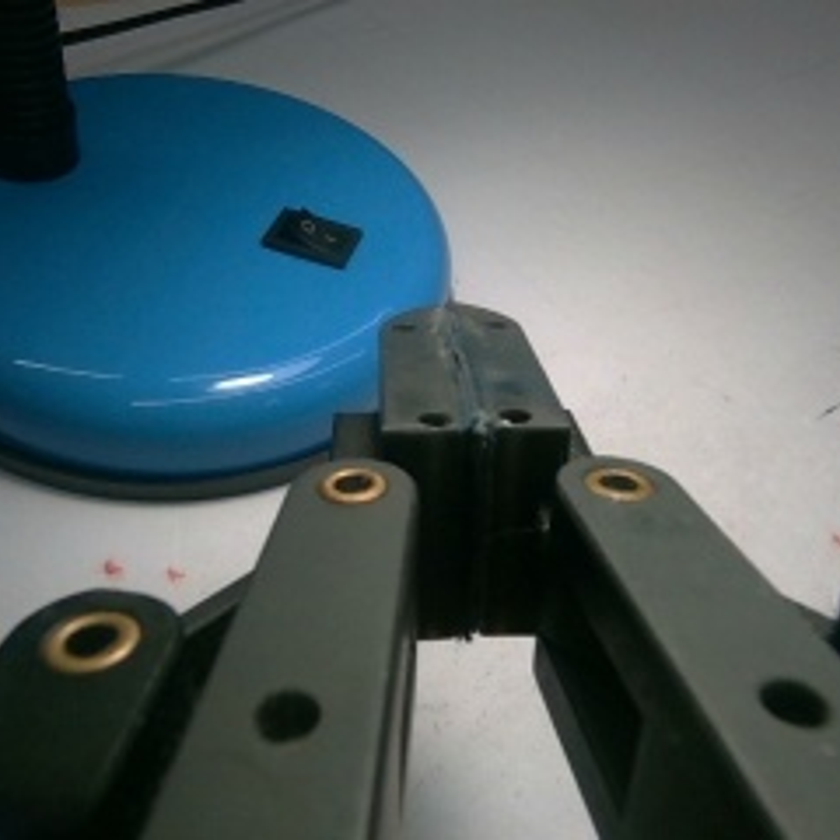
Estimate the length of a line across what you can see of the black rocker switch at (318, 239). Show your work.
Real span ≈ 2.1 cm
Endpoints: (273, 222), (351, 252)
Span in pixels = √((351 - 273)² + (252 - 222)²) = 84 px
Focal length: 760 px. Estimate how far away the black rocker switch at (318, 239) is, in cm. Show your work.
Distance from the camera = focal length × real span / span in pixels = 760 × 2.1 / 84 = 19.0 cm
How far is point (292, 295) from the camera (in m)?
0.175
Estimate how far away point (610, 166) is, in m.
0.284
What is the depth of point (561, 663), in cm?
7.9
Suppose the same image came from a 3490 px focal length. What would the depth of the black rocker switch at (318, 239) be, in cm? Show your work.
Distance from the camera = focal length × real span / span in pixels = 3490 × 2.1 / 84 = 87.2 cm
